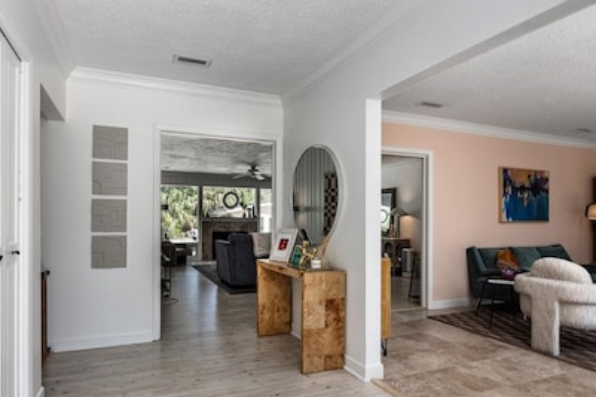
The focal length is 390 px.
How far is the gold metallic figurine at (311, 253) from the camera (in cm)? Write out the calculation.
Endpoints: (307, 240), (307, 269)
Actual size ≈ 25.2 cm
Size in pixels = 269 − 240 = 29 px
Distance = focal length × actual size / size in pixels = 390 × 25.2 / 29 = 338.9 cm
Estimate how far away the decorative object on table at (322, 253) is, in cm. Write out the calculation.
Endpoints: (326, 234), (322, 269)
Actual size ≈ 30.5 cm
Size in pixels = √((326 − 322)² + (269 − 234)²) = 35 px
Distance = focal length × actual size / size in pixels = 390 × 30.5 / 35 = 339.9 cm
